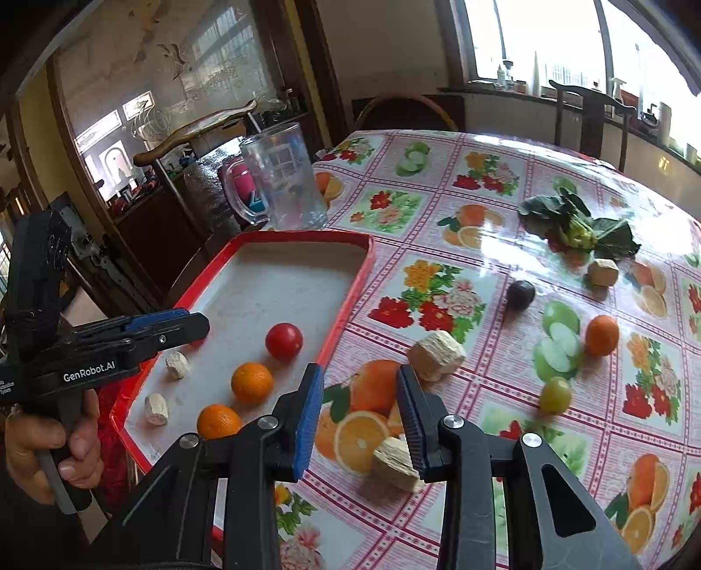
### Width of the red tomato at column 283, row 339 greater than 6 centimetres?
no

### Could you check which is nearer to the camera, the green fruit at column 556, row 394 or the large orange at column 373, row 384?
the green fruit

### Between the red tomato at column 283, row 339 and the green fruit at column 556, row 394, how far is it?
21.0 centimetres

